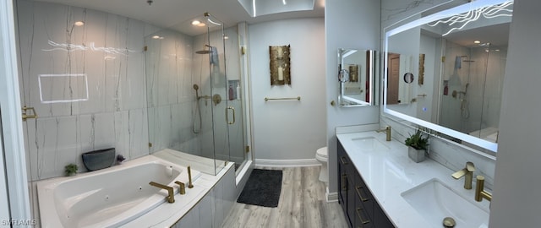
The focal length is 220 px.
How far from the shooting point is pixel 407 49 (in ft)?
6.34

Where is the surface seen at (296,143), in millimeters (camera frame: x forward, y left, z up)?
(3660, -421, -476)

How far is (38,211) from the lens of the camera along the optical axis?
1.71 m

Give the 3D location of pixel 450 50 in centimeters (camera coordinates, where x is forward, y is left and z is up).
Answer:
(141, -114, 40)

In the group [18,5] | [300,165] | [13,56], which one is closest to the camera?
[13,56]

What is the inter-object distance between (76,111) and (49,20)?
885 millimetres

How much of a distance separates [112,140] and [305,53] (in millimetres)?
2811

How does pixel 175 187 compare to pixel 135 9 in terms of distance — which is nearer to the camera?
pixel 175 187

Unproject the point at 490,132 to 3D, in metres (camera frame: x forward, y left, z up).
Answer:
(1.16, -1.14, -0.09)

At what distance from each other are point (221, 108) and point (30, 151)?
1.85 m

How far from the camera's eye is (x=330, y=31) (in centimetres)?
240

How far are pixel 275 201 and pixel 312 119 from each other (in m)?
1.45

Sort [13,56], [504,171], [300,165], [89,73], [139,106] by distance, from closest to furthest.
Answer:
1. [504,171]
2. [13,56]
3. [89,73]
4. [139,106]
5. [300,165]

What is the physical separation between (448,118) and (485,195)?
999 millimetres

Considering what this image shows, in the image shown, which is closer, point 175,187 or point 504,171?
point 504,171

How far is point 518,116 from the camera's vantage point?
0.38m

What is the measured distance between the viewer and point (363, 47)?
245cm

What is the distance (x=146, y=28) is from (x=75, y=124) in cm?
142

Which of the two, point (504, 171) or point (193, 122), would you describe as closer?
point (504, 171)

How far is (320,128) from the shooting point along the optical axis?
3.60 m

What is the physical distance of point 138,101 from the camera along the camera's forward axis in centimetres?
283

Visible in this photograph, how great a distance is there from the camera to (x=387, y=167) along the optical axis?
1540 millimetres

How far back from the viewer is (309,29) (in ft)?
11.2
